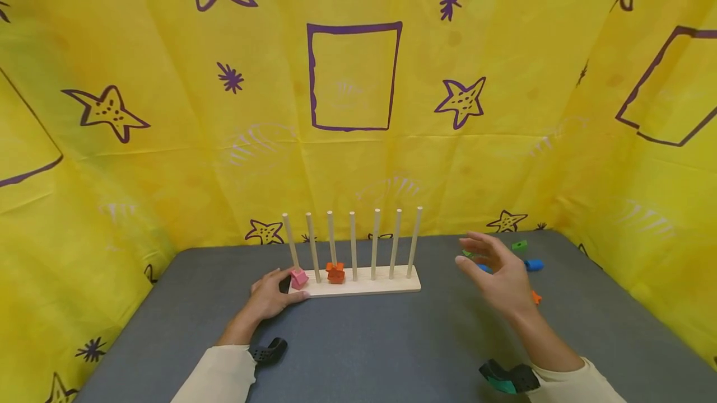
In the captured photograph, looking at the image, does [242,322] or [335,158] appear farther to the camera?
[335,158]

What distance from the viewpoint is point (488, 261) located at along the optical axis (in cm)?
42.6

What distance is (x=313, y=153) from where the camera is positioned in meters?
0.52

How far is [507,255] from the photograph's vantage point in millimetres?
356

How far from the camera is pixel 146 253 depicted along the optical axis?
1.970 feet

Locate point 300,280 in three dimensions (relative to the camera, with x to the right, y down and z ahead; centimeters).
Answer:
(-12.6, 18.1, 53.1)

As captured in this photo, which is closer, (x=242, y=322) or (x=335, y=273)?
(x=242, y=322)

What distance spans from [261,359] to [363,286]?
228mm

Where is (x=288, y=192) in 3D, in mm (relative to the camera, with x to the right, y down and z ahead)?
(-167, -20, 590)

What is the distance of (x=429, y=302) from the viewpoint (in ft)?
1.79

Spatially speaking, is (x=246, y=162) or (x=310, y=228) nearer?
(x=310, y=228)

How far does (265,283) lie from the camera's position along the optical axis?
49.5cm

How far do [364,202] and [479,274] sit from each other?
310mm

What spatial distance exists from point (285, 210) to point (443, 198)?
1.256ft

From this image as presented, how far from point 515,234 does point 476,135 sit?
365mm

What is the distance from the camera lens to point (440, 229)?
68.8cm

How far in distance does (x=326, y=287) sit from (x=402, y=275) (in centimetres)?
16.7

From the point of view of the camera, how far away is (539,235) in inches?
28.40

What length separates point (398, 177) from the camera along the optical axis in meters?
0.59

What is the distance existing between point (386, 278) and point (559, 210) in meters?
0.51

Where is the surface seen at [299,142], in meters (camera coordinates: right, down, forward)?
(-0.124, -0.128, 0.512)
